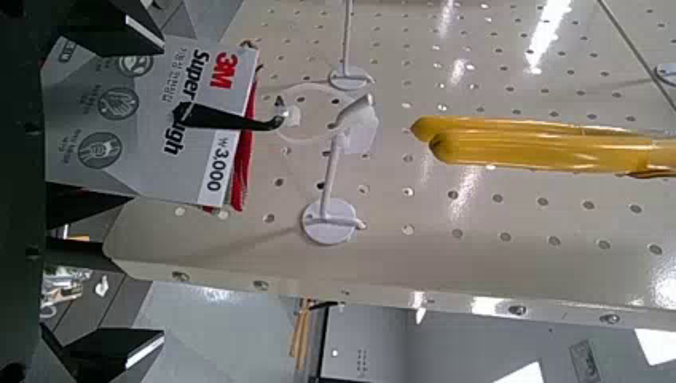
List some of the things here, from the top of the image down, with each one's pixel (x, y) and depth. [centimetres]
white pegboard hook: [348, 77]; 29.8 cm
yellow plastic object: [520, 144]; 11.3 cm
white pegboard hook: [327, 221]; 20.9 cm
beige pegboard: [579, 248]; 20.2 cm

